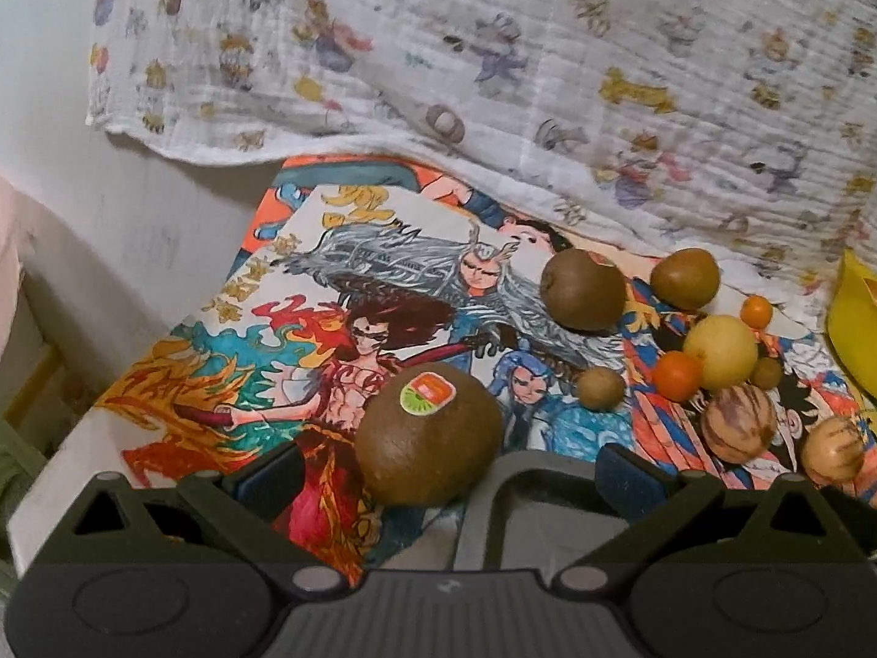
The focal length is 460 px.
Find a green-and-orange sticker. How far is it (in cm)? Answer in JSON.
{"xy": [428, 395], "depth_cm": 17.9}
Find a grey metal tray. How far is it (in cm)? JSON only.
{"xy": [539, 515], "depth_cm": 19.7}
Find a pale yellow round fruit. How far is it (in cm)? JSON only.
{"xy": [720, 351], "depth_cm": 26.8}
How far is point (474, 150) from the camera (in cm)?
37.9
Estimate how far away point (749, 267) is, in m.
0.439
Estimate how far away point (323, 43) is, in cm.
33.0
